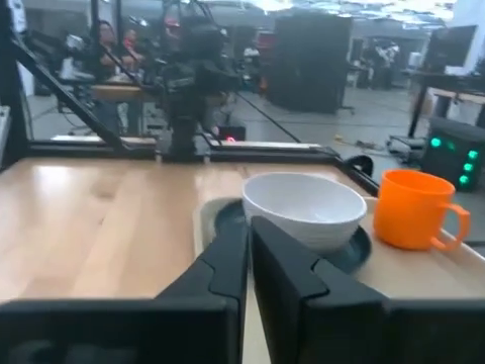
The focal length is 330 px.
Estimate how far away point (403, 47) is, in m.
4.516
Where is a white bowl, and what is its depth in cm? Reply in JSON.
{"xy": [303, 206], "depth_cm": 45.7}
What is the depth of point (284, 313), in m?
0.076
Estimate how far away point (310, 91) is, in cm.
466.7
